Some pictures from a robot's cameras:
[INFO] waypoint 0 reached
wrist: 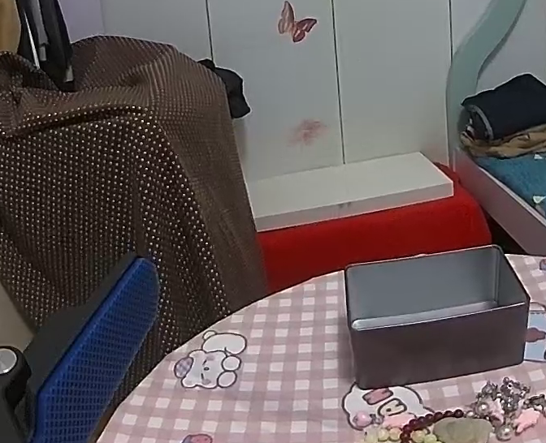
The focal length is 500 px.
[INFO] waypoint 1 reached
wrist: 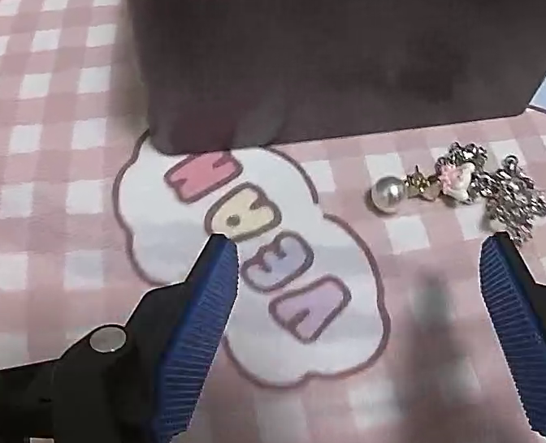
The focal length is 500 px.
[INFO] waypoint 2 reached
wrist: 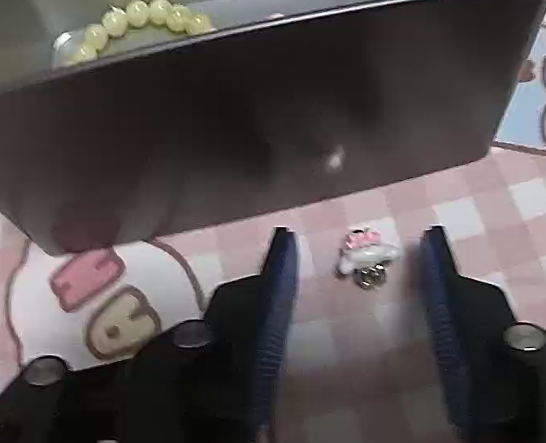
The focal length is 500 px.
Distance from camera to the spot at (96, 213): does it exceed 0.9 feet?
No.
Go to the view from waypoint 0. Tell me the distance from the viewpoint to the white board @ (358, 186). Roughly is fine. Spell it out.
Five feet.
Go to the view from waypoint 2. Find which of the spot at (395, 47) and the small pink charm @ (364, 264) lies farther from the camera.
The small pink charm @ (364, 264).
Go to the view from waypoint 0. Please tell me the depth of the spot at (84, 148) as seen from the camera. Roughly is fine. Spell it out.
Three feet.
